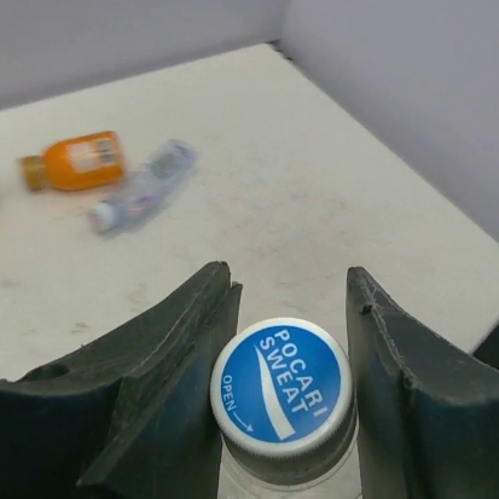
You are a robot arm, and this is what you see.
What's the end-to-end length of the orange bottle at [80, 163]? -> ~4.5 inches
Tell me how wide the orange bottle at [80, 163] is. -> ~2.4 inches
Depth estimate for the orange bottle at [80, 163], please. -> ~24.8 inches
